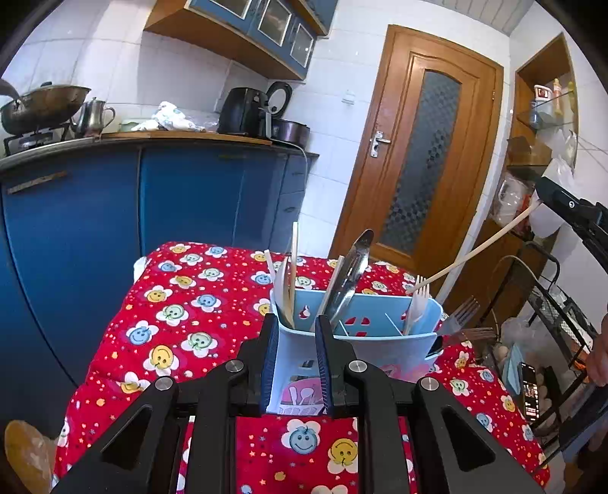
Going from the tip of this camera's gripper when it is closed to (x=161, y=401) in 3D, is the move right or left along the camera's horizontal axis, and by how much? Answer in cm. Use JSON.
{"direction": "left", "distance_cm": 4.2}

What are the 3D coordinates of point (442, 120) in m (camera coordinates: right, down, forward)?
(0.903, -0.879, 1.077)

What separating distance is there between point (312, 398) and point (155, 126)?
2.476ft

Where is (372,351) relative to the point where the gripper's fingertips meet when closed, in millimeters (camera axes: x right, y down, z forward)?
(57, 35, 35)

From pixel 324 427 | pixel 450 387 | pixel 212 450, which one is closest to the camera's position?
pixel 212 450

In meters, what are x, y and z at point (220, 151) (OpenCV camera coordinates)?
(-0.264, -0.368, 0.706)

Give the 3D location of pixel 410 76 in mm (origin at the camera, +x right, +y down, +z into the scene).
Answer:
(714, -1175, 1027)

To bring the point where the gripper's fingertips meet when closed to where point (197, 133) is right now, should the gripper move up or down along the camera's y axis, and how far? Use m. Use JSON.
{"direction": "up", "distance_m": 0.393}

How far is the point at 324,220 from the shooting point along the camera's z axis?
164.0 centimetres

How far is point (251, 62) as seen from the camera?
1031mm

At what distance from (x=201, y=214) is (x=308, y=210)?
100.0 centimetres

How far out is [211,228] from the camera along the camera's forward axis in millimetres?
839

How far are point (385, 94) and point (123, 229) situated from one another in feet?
5.08

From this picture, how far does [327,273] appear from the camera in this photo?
45.7 centimetres

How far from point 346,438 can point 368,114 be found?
1590 mm

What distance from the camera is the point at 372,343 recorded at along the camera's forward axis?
16.1 centimetres

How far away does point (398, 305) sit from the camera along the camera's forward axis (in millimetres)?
237

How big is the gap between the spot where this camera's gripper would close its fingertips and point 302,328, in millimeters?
94

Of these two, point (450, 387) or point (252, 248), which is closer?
point (450, 387)

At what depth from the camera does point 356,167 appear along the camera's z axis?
1403 millimetres

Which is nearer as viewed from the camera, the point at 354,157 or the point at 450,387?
the point at 450,387

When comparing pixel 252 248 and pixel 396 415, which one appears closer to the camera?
pixel 396 415

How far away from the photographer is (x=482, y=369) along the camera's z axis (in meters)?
0.28

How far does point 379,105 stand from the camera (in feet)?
3.91

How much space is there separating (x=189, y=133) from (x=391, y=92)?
1288mm

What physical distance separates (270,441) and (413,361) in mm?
150

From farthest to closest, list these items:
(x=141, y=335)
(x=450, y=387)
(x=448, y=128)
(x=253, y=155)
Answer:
(x=448, y=128) → (x=253, y=155) → (x=450, y=387) → (x=141, y=335)
